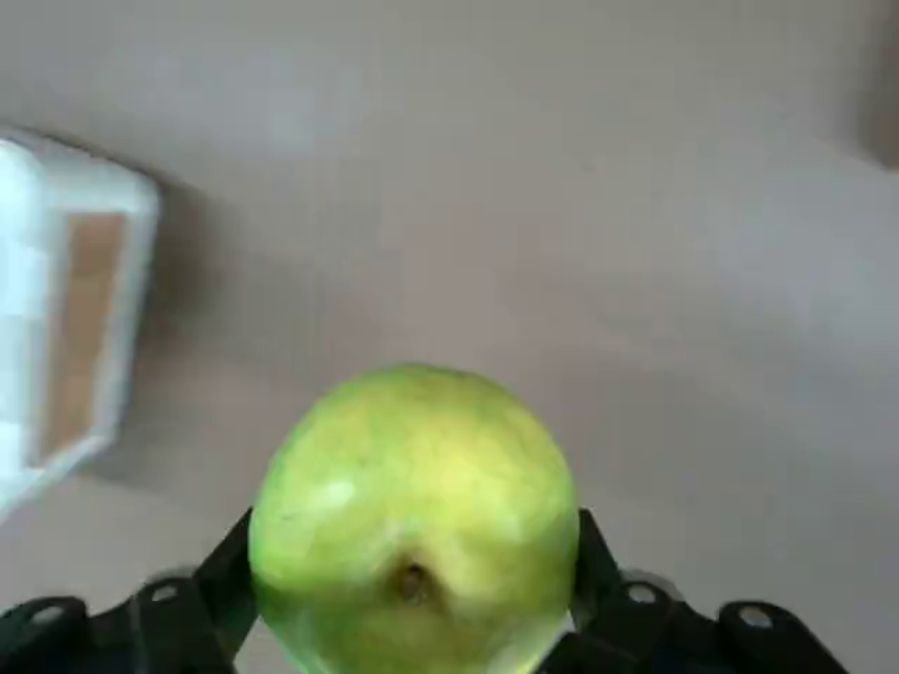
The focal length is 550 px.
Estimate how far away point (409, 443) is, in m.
0.111
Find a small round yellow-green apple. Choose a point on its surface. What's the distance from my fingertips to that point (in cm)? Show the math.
Where the fingertips would meet: pixel (423, 521), depth: about 15.6 cm
Small round yellow-green apple: pixel (413, 525), depth: about 10.8 cm
Ahead = object depth - fingertip depth = 10.8 - 15.6 = -4.8 cm
Right of the fingertips: about 0.1 cm
Down from the fingertips: about -1.5 cm
Distance = sqrt(ahead^2 + right^2 + down^2) = sqrt((-4.8)^2 + 0.1^2 + (-1.5)^2) = 5.0 cm
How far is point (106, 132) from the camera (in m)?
0.344
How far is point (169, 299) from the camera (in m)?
0.367
